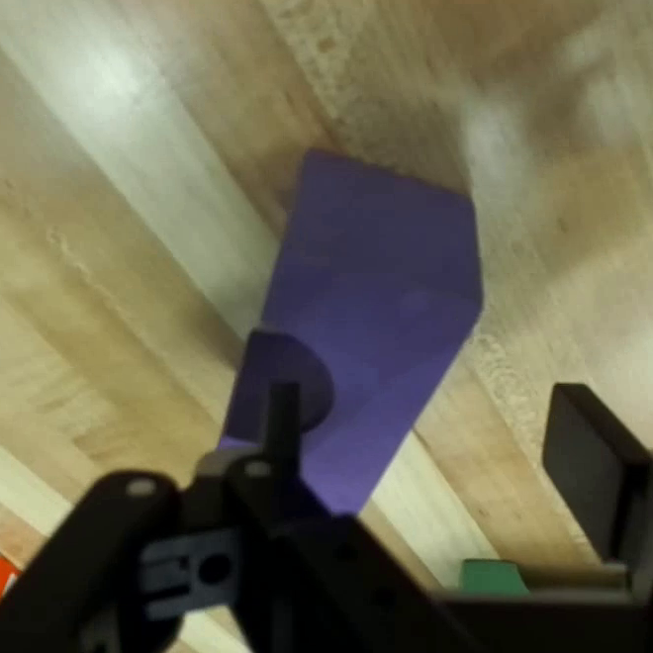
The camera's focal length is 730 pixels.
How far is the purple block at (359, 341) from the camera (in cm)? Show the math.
Actual size: about 3.7 cm
Edge pixels: (263, 311), (448, 369)
Size in the image = sqrt((448 - 263)^2 + (369 - 311)^2) = 194 px
Distance = focal length * actual size / size in the image = 730 * 3.7 / 194 = 13.9 cm
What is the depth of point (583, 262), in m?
0.164
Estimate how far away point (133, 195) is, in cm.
17.0
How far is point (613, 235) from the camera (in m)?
0.159
